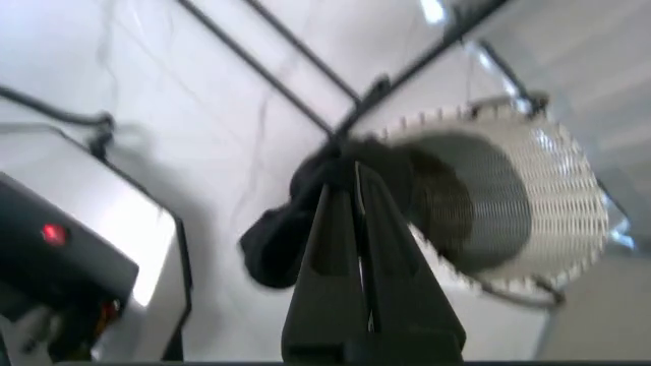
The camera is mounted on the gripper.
Who's farther from the camera here, point (362, 128) or point (124, 177)?
Answer:
point (362, 128)
Who's farther from the camera here, point (293, 53) or point (545, 128)?
Answer:
point (293, 53)
Who's farther from the camera here, point (636, 66) or point (577, 108)?
Answer:
point (577, 108)
i need the depth for point (281, 15)
I need it in centimetres. A rough figure will do. Don't use digits.
Answer:
ninety-five centimetres
How far is point (362, 128) to point (293, 53) in centimetres? A rough figure will do. Don't use digits.
Answer:
thirty centimetres
